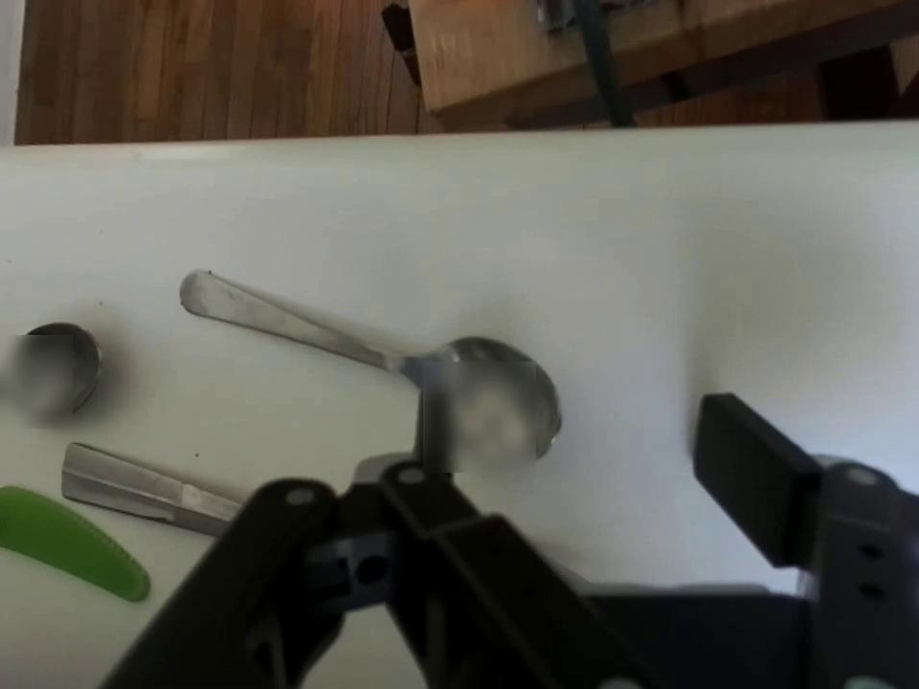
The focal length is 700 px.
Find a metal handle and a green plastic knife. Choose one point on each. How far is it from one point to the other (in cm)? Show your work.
Metal handle: at (130, 489), depth ≈ 23.4 cm
Green plastic knife: at (49, 536), depth ≈ 24.6 cm
Gap in the image plane ≈ 3.9 cm
Depth gap = 24.6 − 23.4 = 1.2 cm
Straight-line distance = √(gap in the image plane² + depth gap²) = √(3.9² + 1.2²) = 4.1 cm
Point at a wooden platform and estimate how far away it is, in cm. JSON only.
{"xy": [482, 82], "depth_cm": 27.3}
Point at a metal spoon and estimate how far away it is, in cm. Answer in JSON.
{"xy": [281, 321], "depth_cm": 21.4}
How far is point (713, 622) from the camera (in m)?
0.09
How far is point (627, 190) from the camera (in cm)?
17.8
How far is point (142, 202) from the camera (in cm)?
23.5
